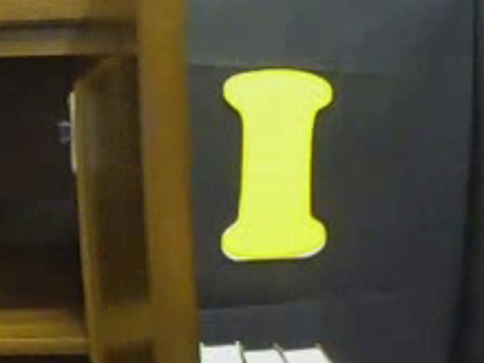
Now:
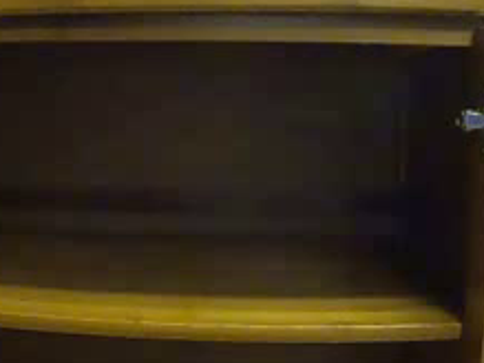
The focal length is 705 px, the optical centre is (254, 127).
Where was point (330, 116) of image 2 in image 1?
[38, 123]
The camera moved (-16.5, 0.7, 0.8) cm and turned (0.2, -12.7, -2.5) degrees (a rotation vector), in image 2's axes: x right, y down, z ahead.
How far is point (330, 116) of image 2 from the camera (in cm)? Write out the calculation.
Same point in image 1: (38, 123)
Lens distortion: too large to triangulate
Estimated depth ≈ 85.7 cm
